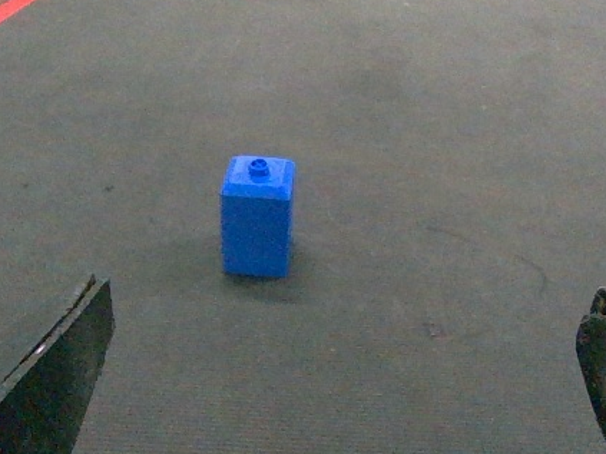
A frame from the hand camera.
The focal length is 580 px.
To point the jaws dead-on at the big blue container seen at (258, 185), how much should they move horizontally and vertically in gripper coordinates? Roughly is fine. left 0.04 m, then down 0.14 m
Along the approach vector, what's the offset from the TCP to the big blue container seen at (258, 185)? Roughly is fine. ~0.23 m
